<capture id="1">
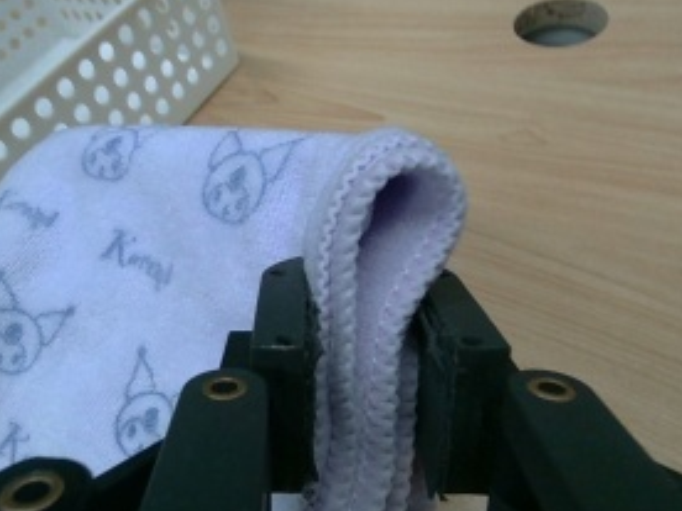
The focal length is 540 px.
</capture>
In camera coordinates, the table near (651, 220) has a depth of 22.5 centimetres.
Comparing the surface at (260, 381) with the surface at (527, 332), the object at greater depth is the surface at (527, 332).
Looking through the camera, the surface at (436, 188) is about 9.3 centimetres away.
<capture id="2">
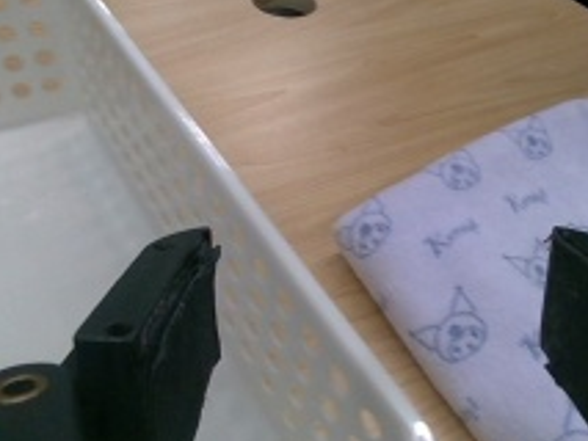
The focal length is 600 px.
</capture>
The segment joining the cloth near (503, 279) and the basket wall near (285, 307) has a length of 10.6 centimetres.
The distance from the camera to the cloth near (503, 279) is 23.9 centimetres.
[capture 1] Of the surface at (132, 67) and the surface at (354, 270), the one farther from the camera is the surface at (132, 67).
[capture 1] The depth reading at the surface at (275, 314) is 8.2 centimetres.
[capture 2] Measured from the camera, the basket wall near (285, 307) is 18.0 centimetres away.
